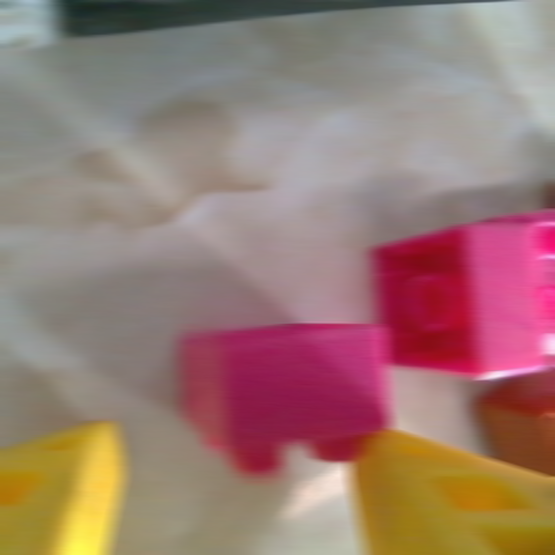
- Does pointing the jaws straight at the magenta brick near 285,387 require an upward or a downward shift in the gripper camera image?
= up
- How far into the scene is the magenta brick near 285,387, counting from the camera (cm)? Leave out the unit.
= 7.5
